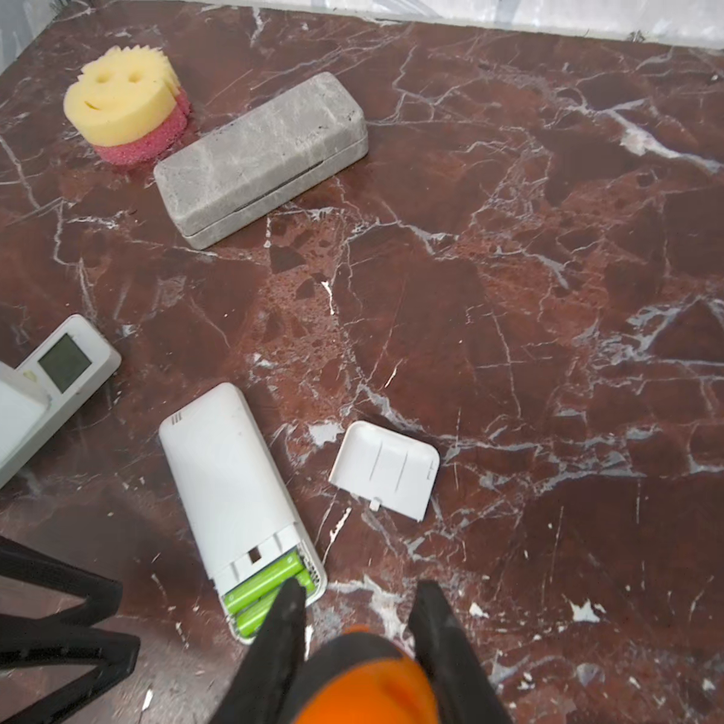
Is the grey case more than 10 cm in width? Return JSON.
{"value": false}

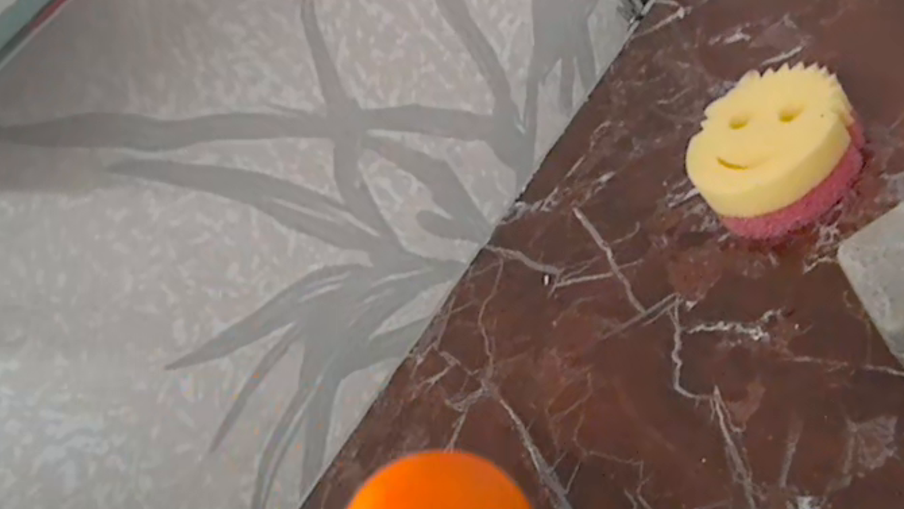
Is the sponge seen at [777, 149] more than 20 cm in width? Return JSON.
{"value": false}

